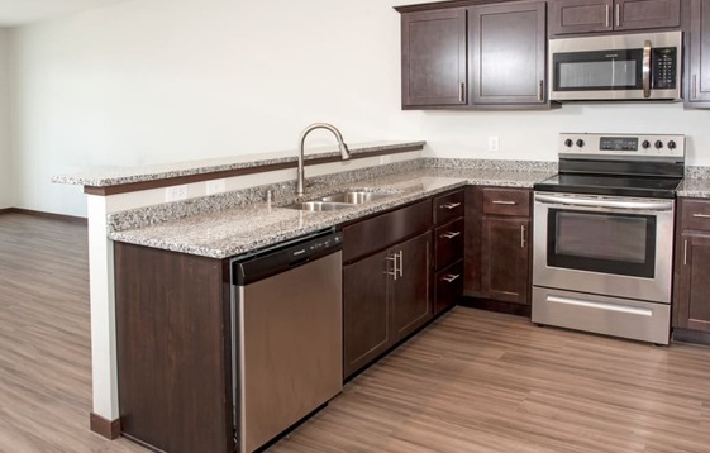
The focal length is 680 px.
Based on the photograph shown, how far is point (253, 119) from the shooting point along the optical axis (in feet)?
20.3

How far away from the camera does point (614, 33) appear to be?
4050 mm

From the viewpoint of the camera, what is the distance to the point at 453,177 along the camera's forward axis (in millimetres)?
4652

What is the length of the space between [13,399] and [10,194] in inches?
260

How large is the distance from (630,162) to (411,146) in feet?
5.06

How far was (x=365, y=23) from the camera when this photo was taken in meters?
5.36

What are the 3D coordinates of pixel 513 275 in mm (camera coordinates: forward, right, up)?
(4381, 1029, -317)

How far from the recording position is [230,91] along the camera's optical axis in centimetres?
630

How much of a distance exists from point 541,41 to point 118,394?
3.22m

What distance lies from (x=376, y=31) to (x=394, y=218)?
2.27m

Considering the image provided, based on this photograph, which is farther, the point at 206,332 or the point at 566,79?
the point at 566,79

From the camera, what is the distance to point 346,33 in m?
5.48

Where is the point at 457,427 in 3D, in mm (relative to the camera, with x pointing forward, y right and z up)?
(2927, 445, -869)

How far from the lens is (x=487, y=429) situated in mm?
2904

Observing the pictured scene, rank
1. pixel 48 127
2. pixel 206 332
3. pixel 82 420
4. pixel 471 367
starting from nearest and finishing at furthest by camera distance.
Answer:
pixel 206 332 < pixel 82 420 < pixel 471 367 < pixel 48 127

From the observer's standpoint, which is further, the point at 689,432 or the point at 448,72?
the point at 448,72

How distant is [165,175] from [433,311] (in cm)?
197

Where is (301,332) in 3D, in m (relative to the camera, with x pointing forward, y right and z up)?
(2.78, -0.22, -0.43)

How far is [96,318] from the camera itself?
280 centimetres

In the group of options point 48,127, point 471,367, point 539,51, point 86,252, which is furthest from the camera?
point 48,127

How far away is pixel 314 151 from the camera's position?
415cm

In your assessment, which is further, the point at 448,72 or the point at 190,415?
the point at 448,72

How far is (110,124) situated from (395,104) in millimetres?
3766
